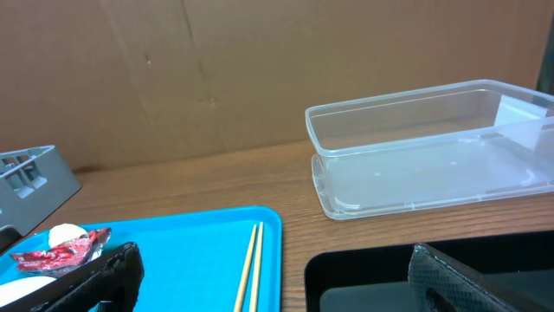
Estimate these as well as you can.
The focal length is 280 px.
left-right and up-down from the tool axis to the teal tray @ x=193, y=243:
11.3 cm to the left / 20.1 cm down
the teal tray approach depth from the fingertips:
22.8 cm
